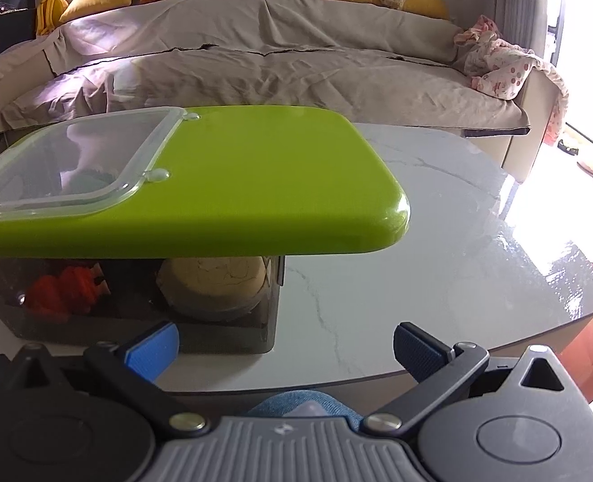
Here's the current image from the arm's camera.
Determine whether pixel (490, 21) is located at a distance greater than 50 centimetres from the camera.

Yes.

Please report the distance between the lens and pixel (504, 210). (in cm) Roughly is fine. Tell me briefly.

Depth: 49 centimetres.

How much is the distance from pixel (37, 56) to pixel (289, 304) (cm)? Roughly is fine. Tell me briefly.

Roughly 163 centimetres.

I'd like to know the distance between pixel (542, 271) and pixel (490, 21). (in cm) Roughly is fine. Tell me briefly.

Straight line: 160 centimetres.

